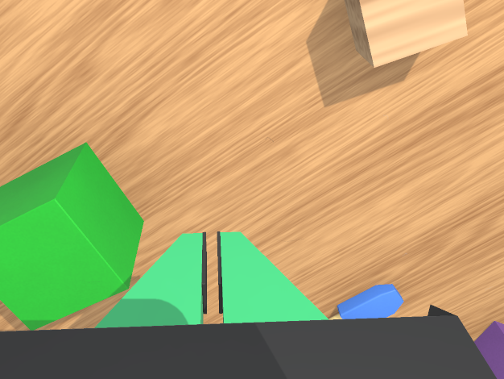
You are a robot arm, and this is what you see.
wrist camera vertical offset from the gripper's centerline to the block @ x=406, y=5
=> Estimate: 5.5 cm up.
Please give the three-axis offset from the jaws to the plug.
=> It needs 6.6 cm to the right, 6.6 cm down and 4.6 cm forward.
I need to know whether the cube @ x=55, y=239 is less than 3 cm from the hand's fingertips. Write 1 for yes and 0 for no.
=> 0
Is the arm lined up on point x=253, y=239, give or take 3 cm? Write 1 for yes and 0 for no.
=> 0
